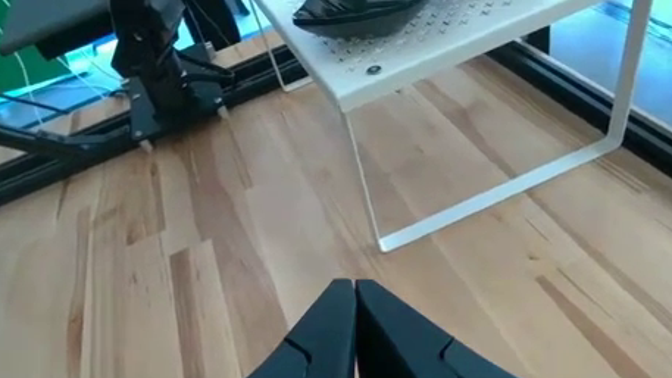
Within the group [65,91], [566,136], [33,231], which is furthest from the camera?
[65,91]

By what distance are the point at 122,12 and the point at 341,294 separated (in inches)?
20.56

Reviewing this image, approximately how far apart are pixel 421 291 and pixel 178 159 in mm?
348

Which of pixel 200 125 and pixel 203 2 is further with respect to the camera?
pixel 203 2

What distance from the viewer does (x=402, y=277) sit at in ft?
1.223

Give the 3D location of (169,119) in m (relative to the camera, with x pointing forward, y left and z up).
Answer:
(0.599, 0.211, 0.087)

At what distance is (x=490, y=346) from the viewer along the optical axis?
31.6 centimetres

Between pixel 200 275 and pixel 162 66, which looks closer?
pixel 200 275

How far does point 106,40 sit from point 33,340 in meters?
0.704

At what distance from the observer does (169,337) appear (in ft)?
1.248

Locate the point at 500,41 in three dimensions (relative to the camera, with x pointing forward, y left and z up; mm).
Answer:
(313, -104, 93)

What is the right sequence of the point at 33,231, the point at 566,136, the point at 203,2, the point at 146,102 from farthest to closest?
the point at 203,2 → the point at 146,102 → the point at 33,231 → the point at 566,136

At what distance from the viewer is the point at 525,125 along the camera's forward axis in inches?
18.32

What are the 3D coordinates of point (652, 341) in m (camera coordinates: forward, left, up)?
(0.296, -0.195, -0.095)

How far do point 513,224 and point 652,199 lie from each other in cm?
10.2

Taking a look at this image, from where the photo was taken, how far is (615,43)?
6.500 ft

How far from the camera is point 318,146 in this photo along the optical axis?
1.709ft

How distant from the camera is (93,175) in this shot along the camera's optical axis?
0.590 meters

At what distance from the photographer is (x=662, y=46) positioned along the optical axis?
6.211 ft

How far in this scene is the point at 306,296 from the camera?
0.380 m

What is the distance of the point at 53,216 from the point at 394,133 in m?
0.407

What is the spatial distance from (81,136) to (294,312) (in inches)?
16.28

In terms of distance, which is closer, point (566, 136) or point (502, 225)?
point (502, 225)
